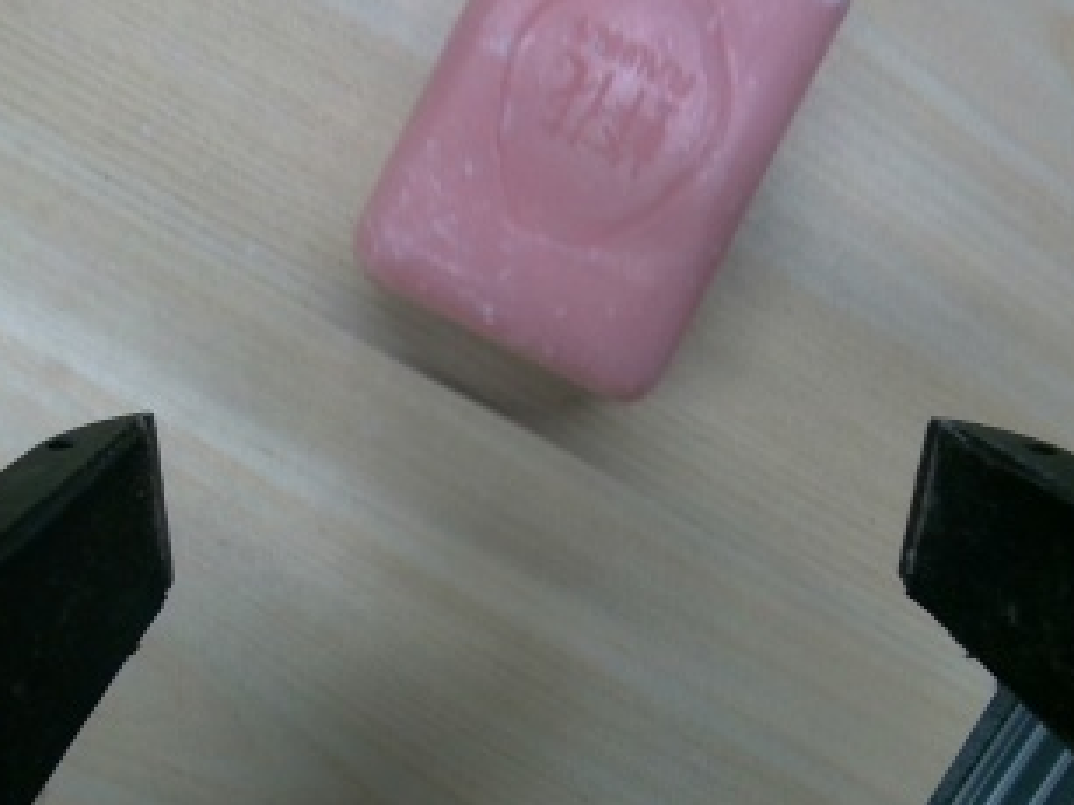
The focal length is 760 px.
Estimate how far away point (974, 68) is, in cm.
14.0
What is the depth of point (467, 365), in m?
0.144
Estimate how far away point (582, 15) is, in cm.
11.0
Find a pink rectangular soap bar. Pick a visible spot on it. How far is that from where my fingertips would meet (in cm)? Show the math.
Where the fingertips would meet: pixel (527, 435), depth ≈ 11.2 cm
Pink rectangular soap bar: pixel (603, 166), depth ≈ 11.2 cm
Forward = object depth − fingertip depth = 11.2 − 11.2 = 0.0 cm
Right of the fingertips ≈ 1.1 cm
Down from the fingertips ≈ -4.0 cm
Total distance = √(forward² + right² + down²) = √(0.0² + 1.1² + (-4.0)²) = 4.1 cm
